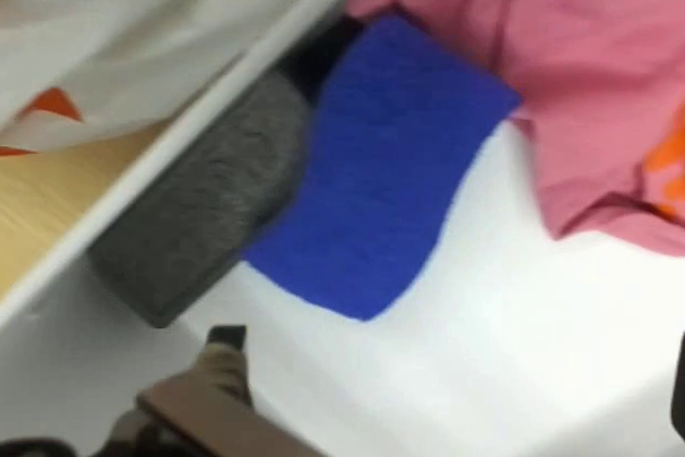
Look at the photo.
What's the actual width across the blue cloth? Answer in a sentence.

The real-world width of the blue cloth is close to 64 mm.

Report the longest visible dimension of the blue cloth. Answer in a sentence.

Taking its longest dimension, the blue cloth measures about 122 mm.

